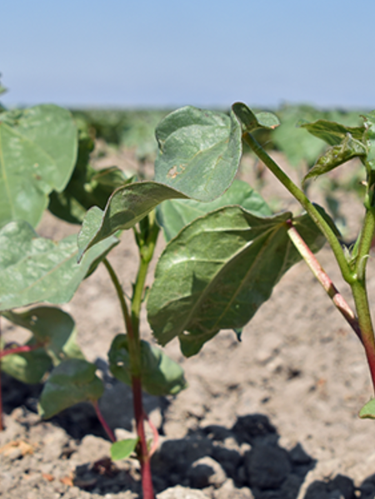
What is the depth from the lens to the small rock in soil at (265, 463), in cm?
217.8
